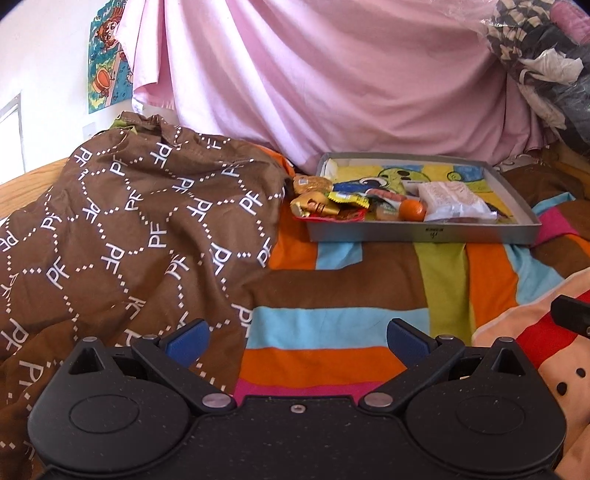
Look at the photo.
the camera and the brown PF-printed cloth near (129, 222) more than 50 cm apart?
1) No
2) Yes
1) No
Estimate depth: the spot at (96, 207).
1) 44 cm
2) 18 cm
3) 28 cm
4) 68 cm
3) 28 cm
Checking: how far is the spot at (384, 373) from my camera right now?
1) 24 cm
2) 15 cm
1) 24 cm
